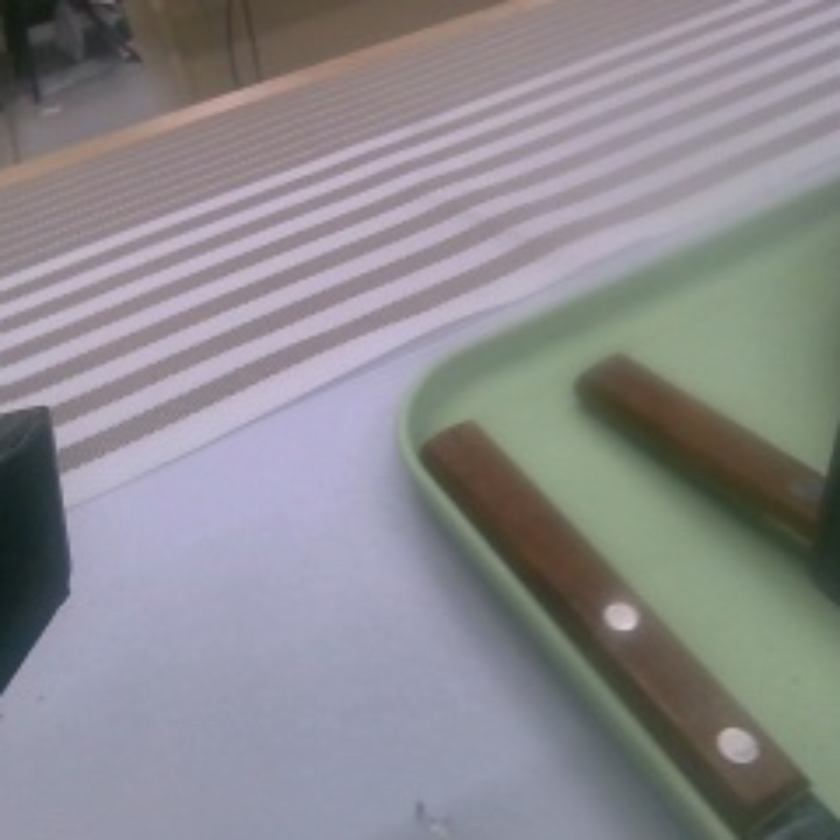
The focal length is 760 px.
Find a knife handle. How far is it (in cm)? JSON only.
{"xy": [747, 778], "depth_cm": 11.7}
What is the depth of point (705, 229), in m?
0.254
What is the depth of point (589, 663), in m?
0.137
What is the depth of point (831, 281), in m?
0.217
